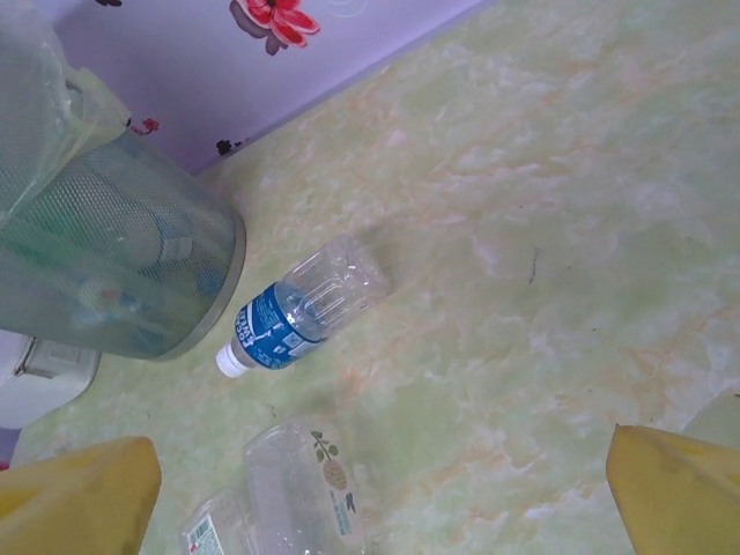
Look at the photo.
white-capped bottle visible = yes
the surface at column 491, row 346 camera range = 31 cm
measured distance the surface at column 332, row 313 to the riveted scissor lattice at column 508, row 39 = not in this picture
